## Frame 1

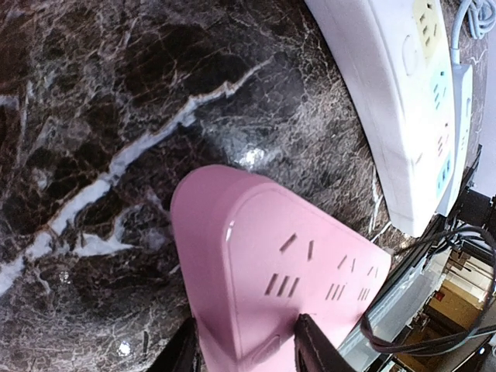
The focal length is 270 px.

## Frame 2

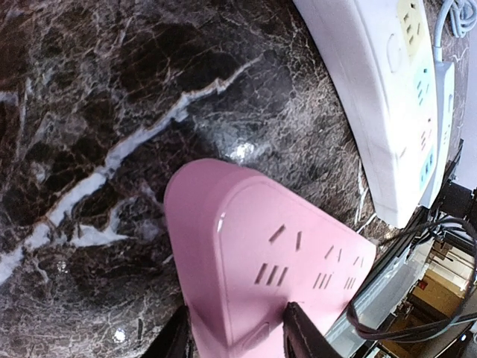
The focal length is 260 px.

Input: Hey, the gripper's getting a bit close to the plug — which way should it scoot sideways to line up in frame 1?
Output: right
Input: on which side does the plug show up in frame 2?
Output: right
